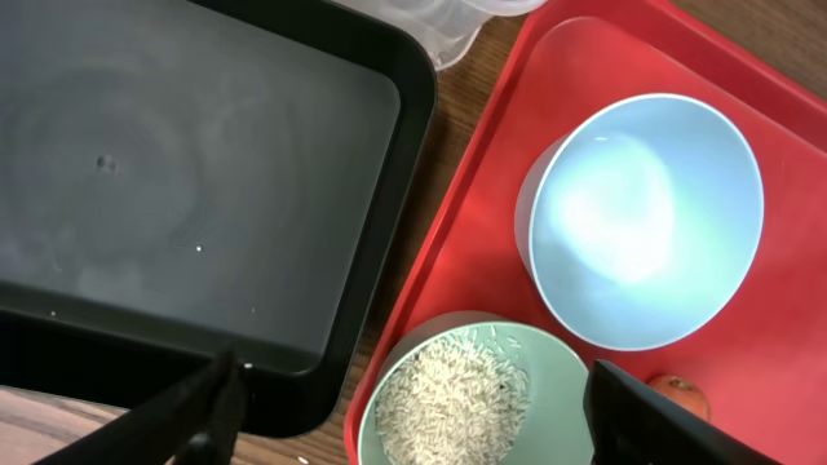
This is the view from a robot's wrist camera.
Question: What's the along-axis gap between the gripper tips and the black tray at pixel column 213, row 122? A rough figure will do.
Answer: Approximately 13 centimetres

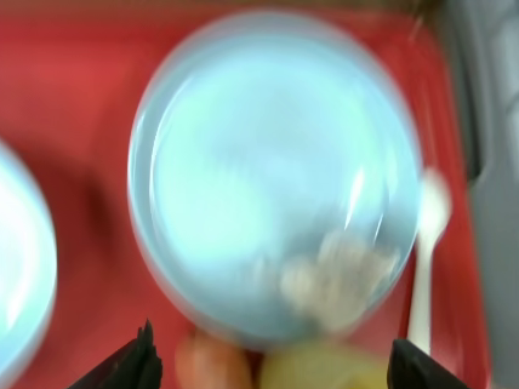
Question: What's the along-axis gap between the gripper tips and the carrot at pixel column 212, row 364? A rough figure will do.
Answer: Approximately 7 centimetres

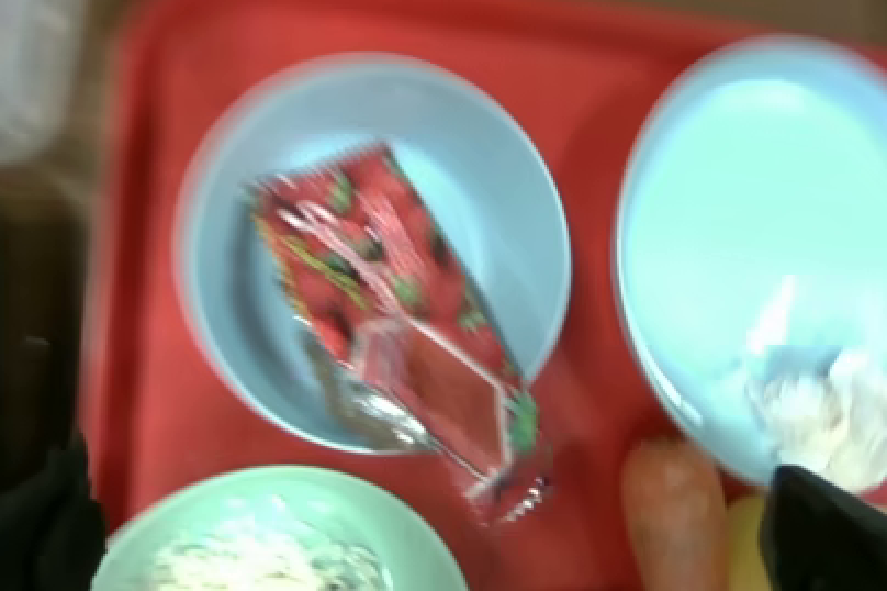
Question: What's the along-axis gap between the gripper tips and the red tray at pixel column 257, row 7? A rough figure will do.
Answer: Approximately 20 centimetres

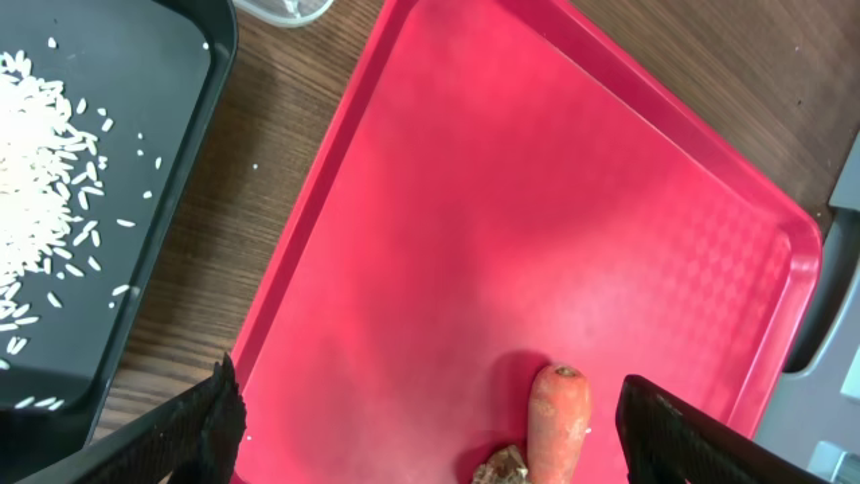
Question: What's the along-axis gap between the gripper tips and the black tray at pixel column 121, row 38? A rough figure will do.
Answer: Approximately 11 centimetres

